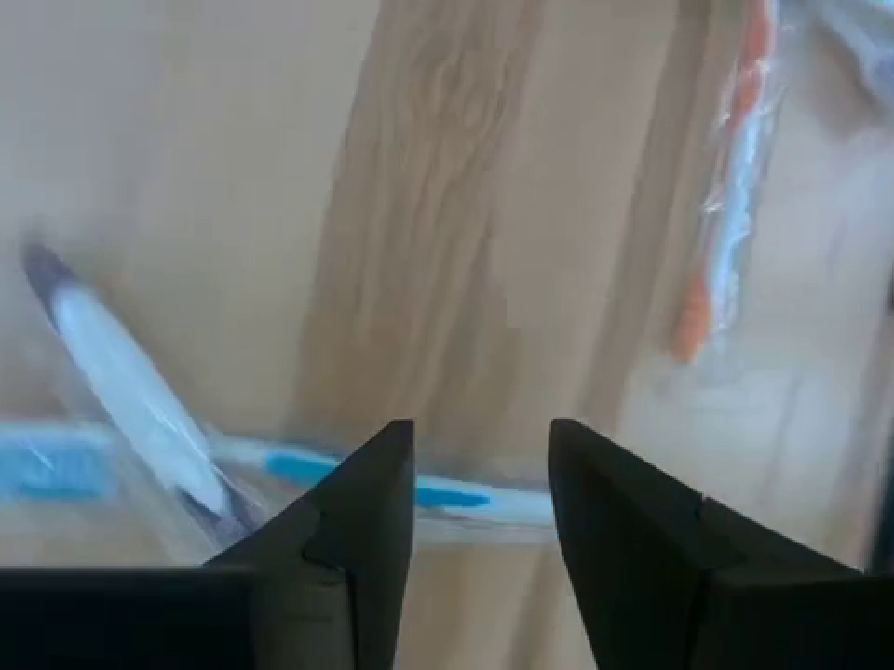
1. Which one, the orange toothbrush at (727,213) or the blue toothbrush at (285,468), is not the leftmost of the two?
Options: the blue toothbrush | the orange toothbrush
the orange toothbrush
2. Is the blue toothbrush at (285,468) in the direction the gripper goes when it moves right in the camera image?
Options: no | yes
no
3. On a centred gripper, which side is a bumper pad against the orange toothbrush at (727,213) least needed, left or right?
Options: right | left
left
